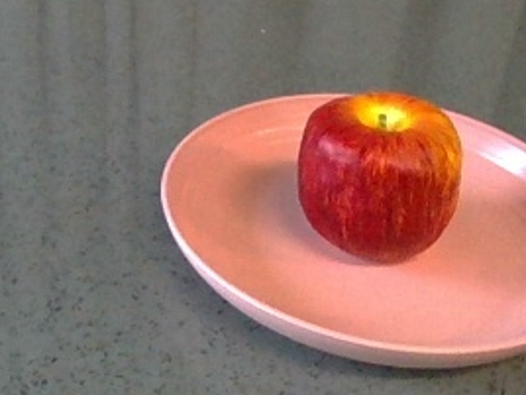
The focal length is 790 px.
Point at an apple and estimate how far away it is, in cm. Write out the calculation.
Position in the image: (383, 152)
Edges: (379, 93), (379, 262)
Span in pixels = 262 − 93 = 169 px
Real span ≈ 7.2 cm
Distance = focal length × real span / span in pixels = 790 × 7.2 / 169 = 33.7 cm
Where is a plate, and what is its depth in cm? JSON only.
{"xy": [501, 285], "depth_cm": 33.4}
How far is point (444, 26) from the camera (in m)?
0.621
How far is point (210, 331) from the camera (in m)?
0.316
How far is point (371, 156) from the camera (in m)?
0.312
